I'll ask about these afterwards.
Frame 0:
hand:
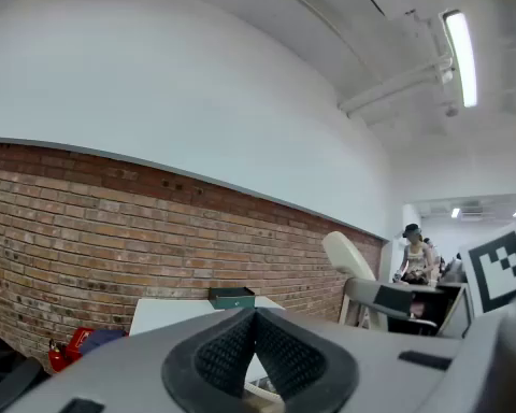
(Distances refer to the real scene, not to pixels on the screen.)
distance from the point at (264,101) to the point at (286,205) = 79.4 centimeters
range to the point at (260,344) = 8.5 centimeters
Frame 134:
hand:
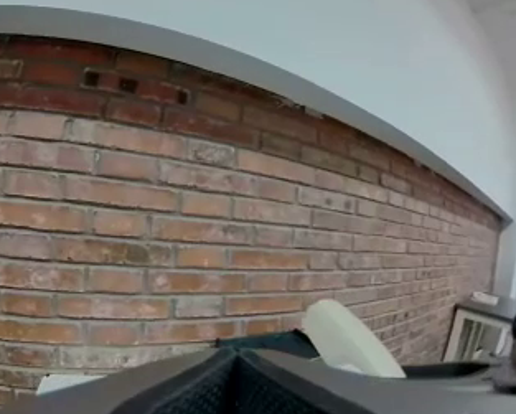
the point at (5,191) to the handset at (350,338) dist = 59.4 centimeters
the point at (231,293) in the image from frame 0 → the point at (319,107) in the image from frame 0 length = 181.8 centimeters
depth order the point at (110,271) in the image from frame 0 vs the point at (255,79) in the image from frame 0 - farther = the point at (255,79) in the image from frame 0
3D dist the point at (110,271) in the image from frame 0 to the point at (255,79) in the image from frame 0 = 152.4 centimeters
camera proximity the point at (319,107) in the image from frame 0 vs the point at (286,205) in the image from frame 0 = the point at (286,205) in the image from frame 0
